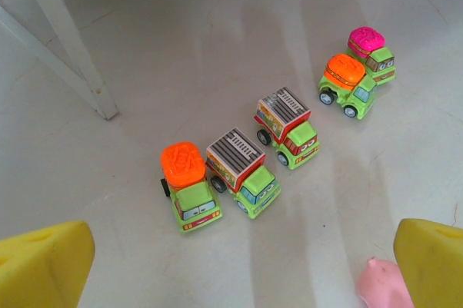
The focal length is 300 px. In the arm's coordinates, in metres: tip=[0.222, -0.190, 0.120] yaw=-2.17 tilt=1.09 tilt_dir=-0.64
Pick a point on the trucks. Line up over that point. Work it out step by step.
Trucks: pixel (287, 127)
Where the gripper would land: (230, 288)
Offset right in the picture ≈ 0.037 m
Offset up in the picture ≈ 0.093 m
Picture right, in the arm's axes = (cos(yaw), sin(yaw)) = (cos(-2.17), sin(-2.17)) = (-0.564, -0.826)
Picture up, in the arm's axes = (-sin(yaw), cos(yaw)) = (0.826, -0.564)
Move = offset right * picture right + offset up * picture up = 0.037 * (-0.564, -0.826) + 0.093 * (0.826, -0.564) = (0.056, -0.083) m
Target = tip + move = (0.222, -0.190) + (0.056, -0.083) = (0.278, -0.273) m
Length of the move = sqrt(0.056^2 + (-0.083)^2) = 0.100 m
Lined up to begin with (within 0.02 m)? 0.100 >= 0.02, so no
